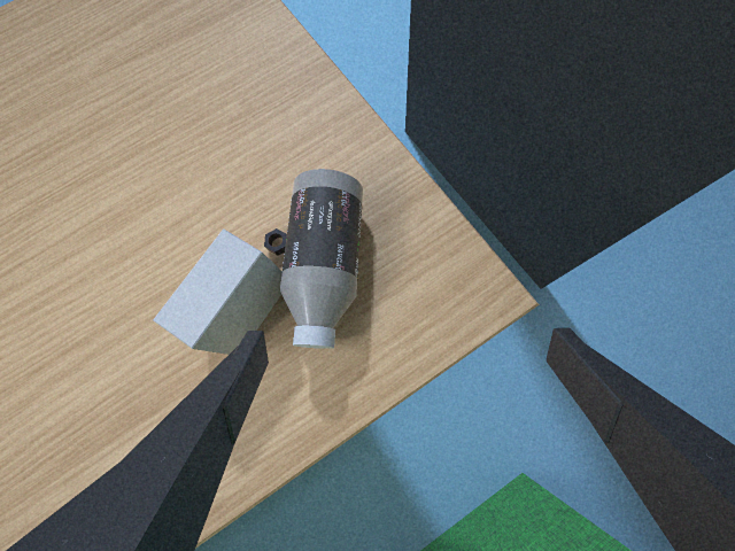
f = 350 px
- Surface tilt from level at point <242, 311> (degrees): 90
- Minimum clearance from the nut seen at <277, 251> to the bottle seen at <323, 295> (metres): 0.012
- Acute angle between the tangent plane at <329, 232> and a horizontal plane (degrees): 19
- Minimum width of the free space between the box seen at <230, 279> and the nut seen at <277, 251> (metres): 0.012
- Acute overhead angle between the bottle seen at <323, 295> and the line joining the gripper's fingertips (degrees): 87
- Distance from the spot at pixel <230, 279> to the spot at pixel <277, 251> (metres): 0.076
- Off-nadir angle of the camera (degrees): 17
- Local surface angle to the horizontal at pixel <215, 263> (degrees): 0
